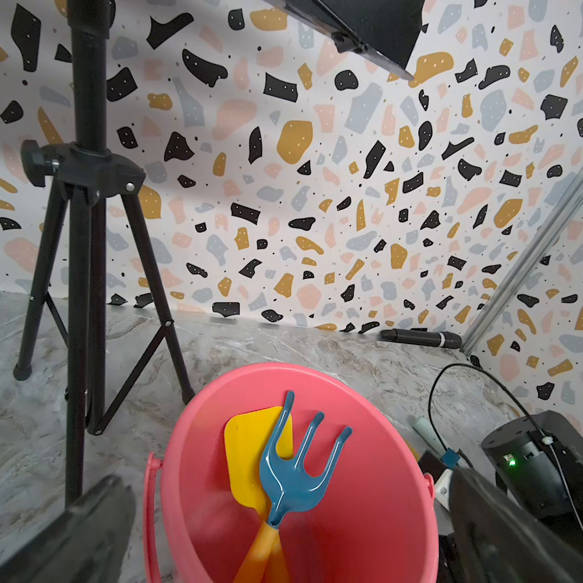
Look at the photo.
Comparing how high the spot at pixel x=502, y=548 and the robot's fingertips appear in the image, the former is lower.
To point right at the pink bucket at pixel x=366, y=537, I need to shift 7.0cm to the right and 23.1cm down.
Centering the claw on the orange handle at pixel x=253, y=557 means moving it 3.4cm to the left and 23.3cm down.
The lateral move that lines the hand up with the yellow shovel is 4.1cm to the left.
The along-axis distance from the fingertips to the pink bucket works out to 11.7cm.
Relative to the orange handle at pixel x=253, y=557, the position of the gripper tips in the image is higher.
